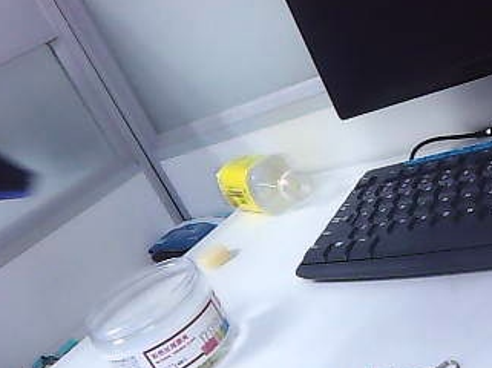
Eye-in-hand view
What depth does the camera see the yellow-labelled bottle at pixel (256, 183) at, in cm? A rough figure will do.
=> 74 centimeters
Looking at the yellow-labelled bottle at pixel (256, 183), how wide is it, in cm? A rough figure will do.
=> 6 centimeters
